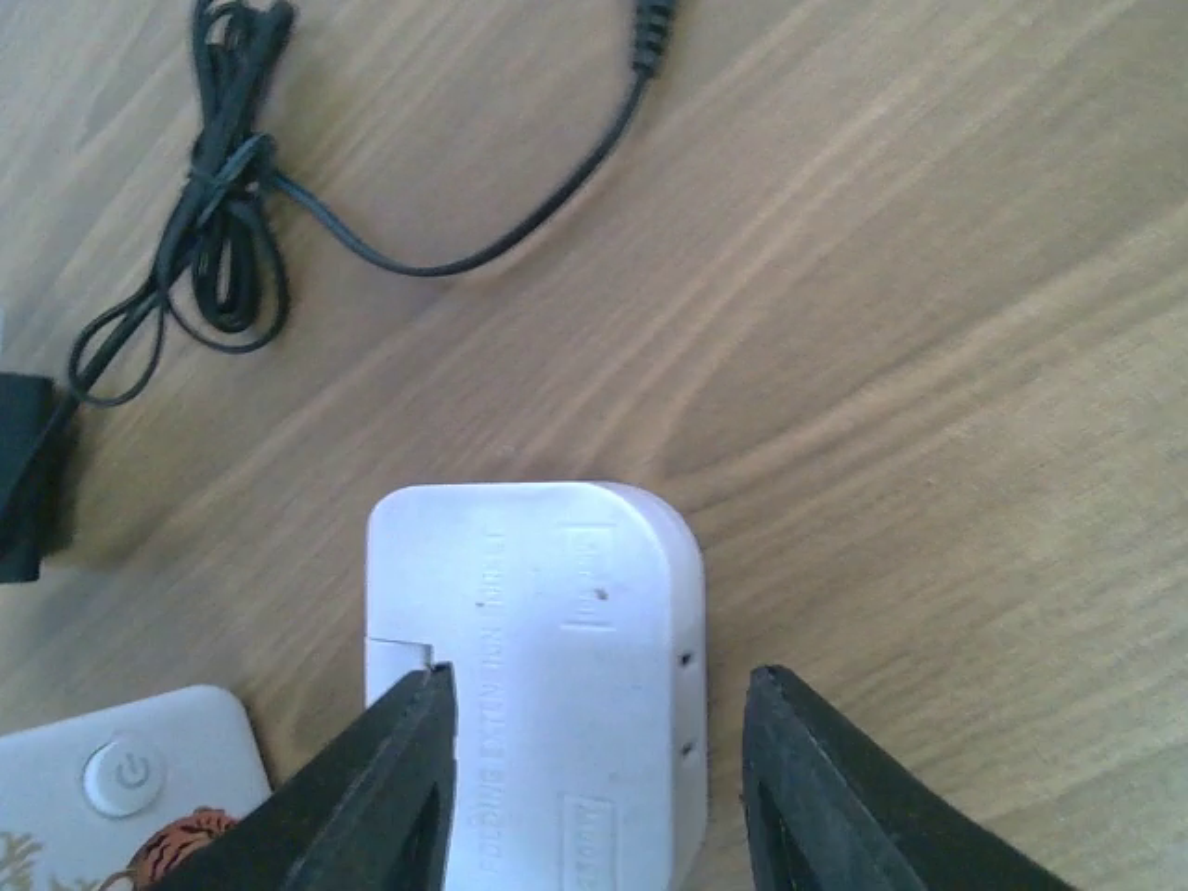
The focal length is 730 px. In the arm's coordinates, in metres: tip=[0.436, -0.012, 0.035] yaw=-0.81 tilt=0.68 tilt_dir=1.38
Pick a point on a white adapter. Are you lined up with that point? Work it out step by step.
White adapter: pixel (539, 669)
Where the gripper would land if lowered straight down: (612, 705)
Error right in the image ≈ -0.011 m
Error up in the image ≈ 0.005 m
Image right, in the arm's axes = (cos(yaw), sin(yaw)) = (cos(-0.81), sin(-0.81)) = (0.689, -0.724)
Image up, in the arm's axes = (-sin(yaw), cos(yaw)) = (0.724, 0.689)
Move = error right * image right + error up * image up = -0.011 * (0.689, -0.724) + 0.005 * (0.724, 0.689) = (-0.004, 0.011) m
New position = tip + move = (0.436, -0.012) + (-0.004, 0.011) = (0.432, -0.001) m
Distance to move = sqrt((-0.004)^2 + 0.011^2) = 0.012 m
Lined up (within 0.02 m)? 0.012 < 0.02, so yes
